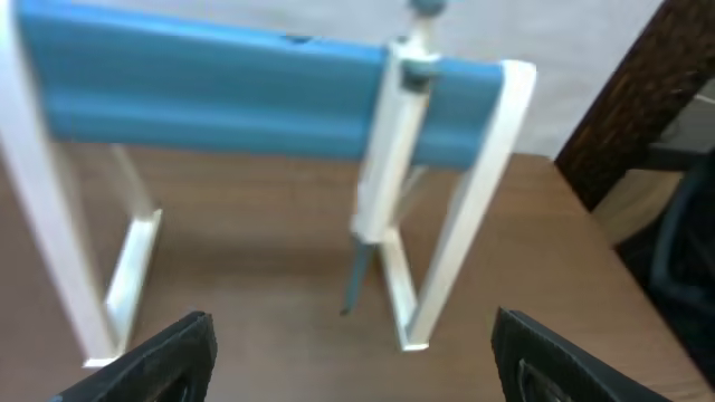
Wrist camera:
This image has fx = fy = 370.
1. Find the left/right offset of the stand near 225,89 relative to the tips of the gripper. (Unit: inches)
Probably 3.0 in to the left.
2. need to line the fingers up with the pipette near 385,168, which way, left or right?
Right for the pipette near 385,168.
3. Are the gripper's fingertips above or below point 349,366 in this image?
In the image, the gripper's fingertips are above point 349,366.
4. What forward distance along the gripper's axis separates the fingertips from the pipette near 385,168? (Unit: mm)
Around 137 mm to go.
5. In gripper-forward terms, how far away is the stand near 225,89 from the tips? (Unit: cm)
Approximately 13.9 cm.
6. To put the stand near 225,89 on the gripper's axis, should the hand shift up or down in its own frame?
Move the gripper up.
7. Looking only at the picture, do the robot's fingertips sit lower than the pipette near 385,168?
Yes.
